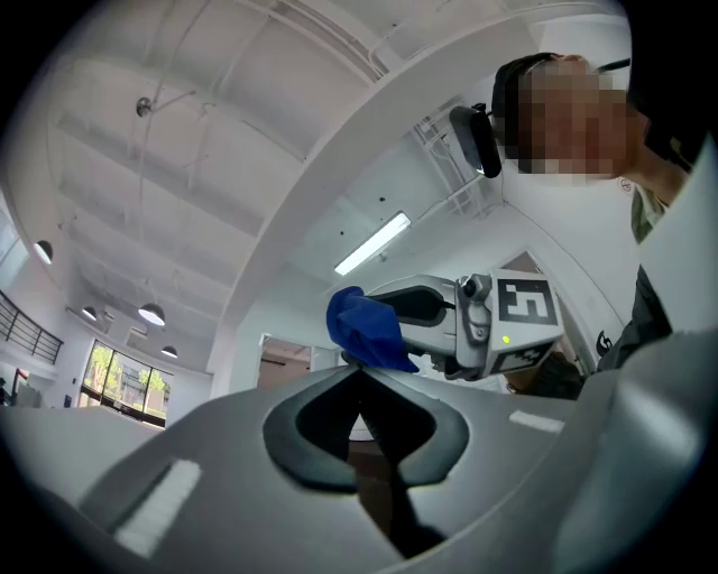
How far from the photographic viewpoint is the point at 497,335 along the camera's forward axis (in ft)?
0.38

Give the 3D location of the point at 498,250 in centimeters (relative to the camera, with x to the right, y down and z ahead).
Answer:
(193.5, -49.2, 195.4)

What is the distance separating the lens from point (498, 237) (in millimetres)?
2010

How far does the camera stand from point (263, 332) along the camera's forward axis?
96.40 inches

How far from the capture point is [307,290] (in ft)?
11.22

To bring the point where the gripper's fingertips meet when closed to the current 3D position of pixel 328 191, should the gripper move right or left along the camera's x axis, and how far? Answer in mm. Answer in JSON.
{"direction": "left", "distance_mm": 165}

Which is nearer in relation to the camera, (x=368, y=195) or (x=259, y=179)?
(x=259, y=179)

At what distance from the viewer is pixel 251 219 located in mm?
2161

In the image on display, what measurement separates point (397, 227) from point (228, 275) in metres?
3.13

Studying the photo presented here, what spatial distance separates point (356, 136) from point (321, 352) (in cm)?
317.4

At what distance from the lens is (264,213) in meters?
2.15

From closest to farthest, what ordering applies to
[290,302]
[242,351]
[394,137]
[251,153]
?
[394,137] < [251,153] < [242,351] < [290,302]

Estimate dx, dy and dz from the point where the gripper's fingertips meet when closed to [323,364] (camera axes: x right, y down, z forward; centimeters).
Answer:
(-68.2, 142.2, 282.8)

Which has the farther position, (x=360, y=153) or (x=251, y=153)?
(x=251, y=153)

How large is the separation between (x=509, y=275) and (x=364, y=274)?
131.63 inches

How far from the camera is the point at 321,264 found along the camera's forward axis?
333.8 centimetres

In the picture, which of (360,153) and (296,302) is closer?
(360,153)

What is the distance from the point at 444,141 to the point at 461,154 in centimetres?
31.2

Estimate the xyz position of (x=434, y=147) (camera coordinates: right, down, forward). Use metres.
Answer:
(0.882, -1.637, 1.573)

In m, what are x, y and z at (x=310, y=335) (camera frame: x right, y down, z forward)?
(-0.926, 0.935, 3.012)

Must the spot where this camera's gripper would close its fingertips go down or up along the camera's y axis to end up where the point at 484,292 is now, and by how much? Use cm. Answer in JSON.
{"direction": "up", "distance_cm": 4.7}

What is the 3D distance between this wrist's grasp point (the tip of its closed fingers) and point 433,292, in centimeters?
12.1

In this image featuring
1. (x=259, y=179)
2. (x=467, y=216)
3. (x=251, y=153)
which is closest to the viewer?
(x=251, y=153)

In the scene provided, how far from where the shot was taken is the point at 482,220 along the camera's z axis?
7.431 feet

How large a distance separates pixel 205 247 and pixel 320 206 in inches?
112.79

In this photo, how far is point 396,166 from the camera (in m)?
2.05

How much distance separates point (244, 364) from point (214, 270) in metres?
1.89
